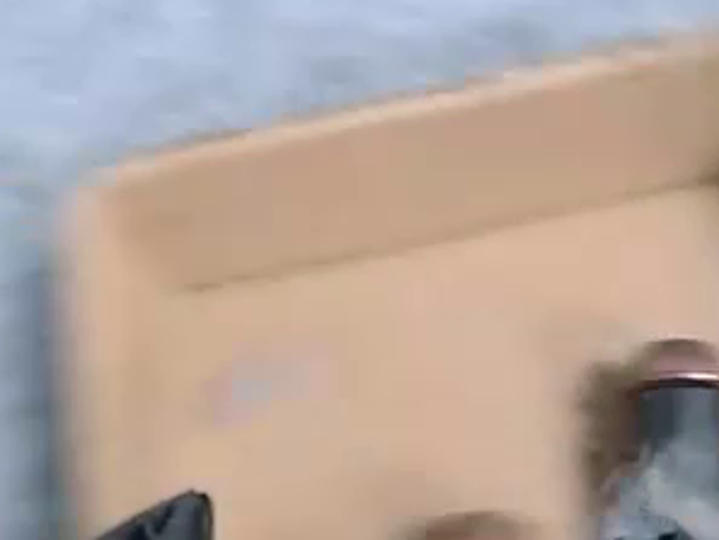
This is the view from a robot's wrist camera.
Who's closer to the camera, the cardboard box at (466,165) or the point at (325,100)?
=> the cardboard box at (466,165)
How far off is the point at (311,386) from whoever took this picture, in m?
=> 0.226 metres from the camera.
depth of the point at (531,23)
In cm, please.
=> Its depth is about 27.6 centimetres.
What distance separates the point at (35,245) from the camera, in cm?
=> About 25.8 centimetres.
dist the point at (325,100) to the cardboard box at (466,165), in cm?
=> They're about 6.2 centimetres apart.
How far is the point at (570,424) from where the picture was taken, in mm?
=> About 215 millimetres from the camera.
